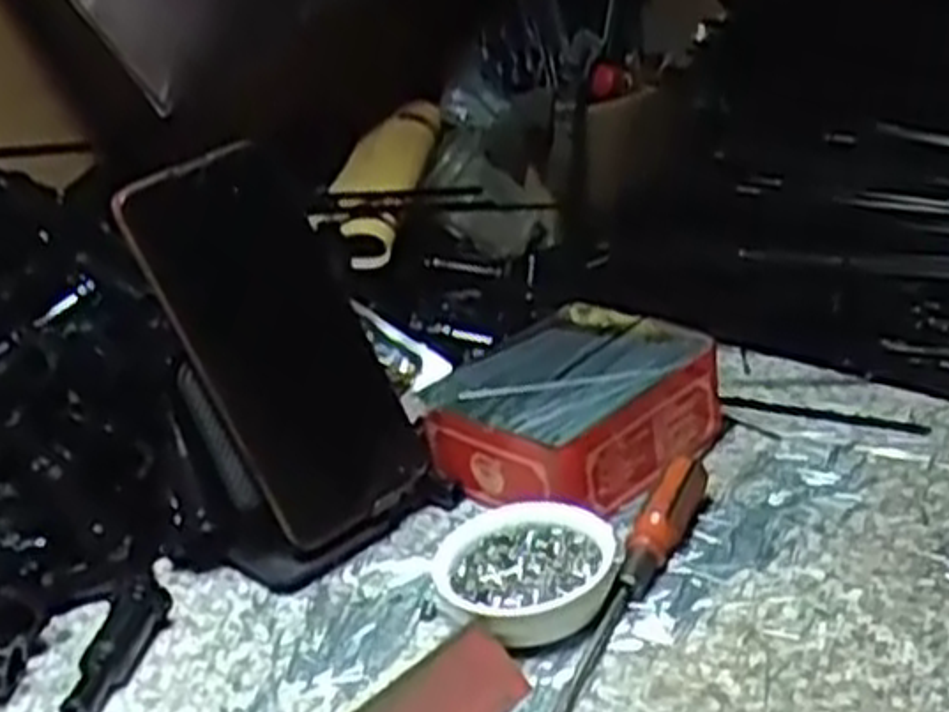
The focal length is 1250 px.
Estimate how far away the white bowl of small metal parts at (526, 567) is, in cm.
50.4
